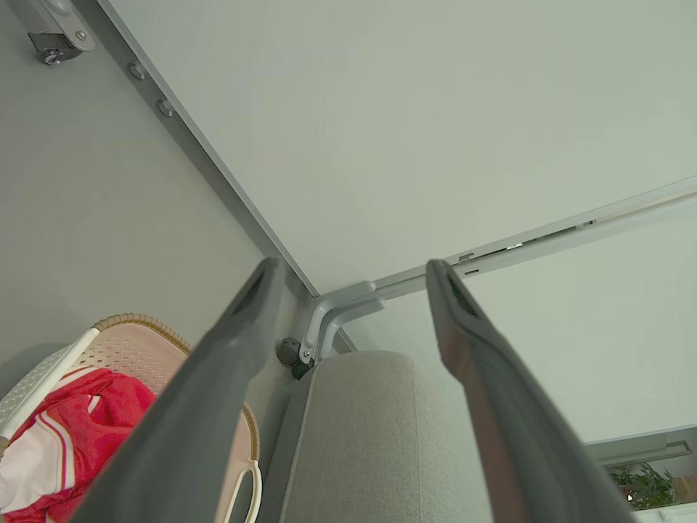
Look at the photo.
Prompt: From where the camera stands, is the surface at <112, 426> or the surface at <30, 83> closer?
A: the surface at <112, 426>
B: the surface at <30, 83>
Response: A

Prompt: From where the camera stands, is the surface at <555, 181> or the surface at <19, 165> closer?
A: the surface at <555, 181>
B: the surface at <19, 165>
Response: B

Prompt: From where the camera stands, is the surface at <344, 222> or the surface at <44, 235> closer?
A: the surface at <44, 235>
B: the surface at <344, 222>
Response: A

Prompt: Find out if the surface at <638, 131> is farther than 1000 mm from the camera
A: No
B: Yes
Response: A

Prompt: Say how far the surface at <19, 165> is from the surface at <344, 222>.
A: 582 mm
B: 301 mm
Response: A

